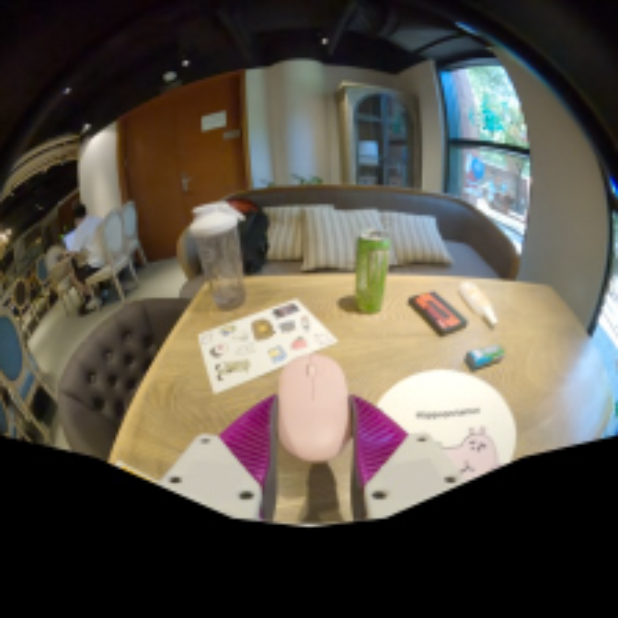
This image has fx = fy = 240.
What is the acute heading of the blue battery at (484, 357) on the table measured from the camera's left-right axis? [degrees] 1
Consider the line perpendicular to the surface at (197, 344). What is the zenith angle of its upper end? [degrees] 0
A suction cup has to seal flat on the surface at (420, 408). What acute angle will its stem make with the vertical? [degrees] 1
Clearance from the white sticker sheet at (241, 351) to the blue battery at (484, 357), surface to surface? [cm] 22.8
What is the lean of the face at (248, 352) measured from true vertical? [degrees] 90
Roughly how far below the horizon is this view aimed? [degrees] 36
